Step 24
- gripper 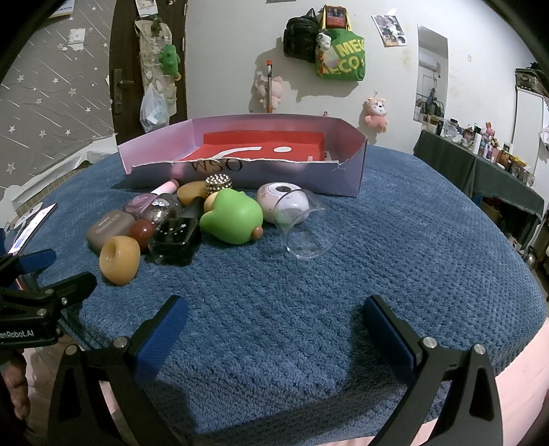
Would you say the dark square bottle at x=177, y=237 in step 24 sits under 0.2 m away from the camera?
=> yes
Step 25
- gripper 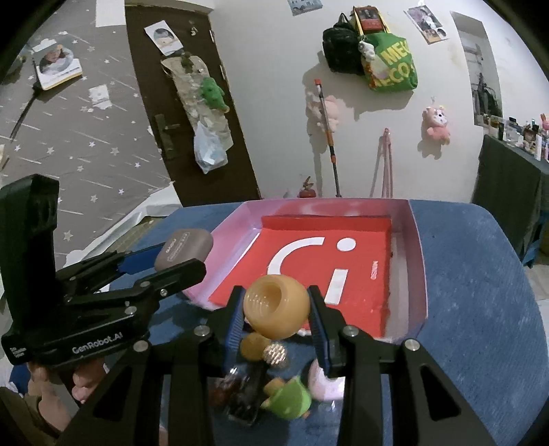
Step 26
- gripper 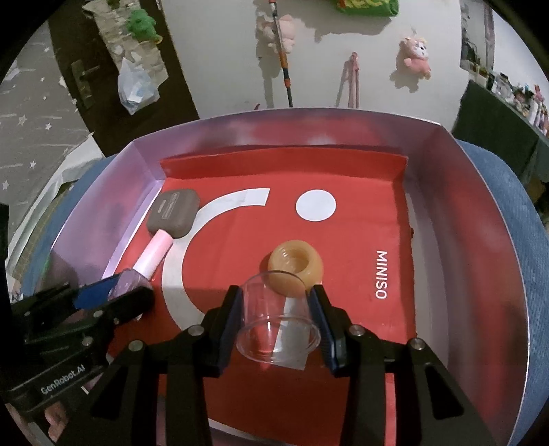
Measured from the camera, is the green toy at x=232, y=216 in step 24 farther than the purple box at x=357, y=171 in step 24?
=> no
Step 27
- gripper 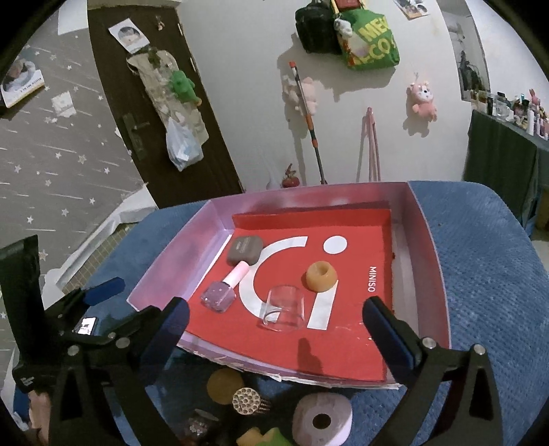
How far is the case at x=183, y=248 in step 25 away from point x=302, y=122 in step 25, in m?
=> 1.447 m
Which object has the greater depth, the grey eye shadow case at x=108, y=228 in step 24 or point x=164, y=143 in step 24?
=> point x=164, y=143 in step 24
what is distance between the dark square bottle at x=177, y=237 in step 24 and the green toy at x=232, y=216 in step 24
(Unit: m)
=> 0.042 m
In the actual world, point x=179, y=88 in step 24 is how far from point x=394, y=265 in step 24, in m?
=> 1.738 m
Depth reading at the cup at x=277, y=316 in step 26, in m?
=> 0.085 m
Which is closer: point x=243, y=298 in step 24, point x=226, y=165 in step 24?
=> point x=243, y=298 in step 24
